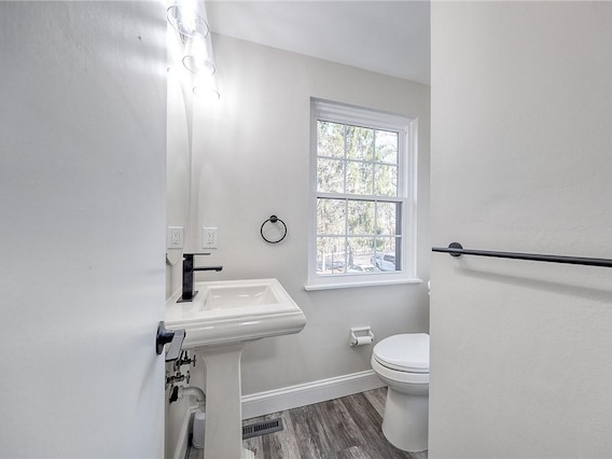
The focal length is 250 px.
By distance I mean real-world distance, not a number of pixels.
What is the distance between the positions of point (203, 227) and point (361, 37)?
4.81ft

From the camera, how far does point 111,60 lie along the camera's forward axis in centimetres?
31

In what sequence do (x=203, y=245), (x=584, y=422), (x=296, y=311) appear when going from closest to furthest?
1. (x=584, y=422)
2. (x=296, y=311)
3. (x=203, y=245)

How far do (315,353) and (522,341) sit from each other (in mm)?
1256

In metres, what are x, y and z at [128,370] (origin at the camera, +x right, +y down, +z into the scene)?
(-0.26, 0.21, 0.37)

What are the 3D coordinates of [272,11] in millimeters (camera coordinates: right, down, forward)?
(-175, -1164, 1317)

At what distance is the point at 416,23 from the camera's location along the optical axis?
1369mm

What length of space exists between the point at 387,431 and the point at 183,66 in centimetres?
210

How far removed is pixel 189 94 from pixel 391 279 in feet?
5.77

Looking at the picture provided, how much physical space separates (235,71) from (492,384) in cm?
183

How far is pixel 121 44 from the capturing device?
0.34 meters

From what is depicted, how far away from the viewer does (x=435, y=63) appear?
0.81 metres

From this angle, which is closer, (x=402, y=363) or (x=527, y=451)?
(x=527, y=451)

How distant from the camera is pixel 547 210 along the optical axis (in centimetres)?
53

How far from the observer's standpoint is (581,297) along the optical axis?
0.47 m

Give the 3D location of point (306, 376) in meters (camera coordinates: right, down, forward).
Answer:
(0.01, 0.95, 1.58)

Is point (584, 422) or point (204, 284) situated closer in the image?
point (584, 422)

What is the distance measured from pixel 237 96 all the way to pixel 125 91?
127 centimetres

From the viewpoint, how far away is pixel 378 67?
5.57 feet

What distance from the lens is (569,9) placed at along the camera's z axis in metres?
0.48

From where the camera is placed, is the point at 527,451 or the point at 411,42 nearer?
the point at 527,451

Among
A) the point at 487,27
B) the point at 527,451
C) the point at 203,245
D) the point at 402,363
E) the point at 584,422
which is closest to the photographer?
the point at 584,422

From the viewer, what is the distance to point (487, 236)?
2.15 feet
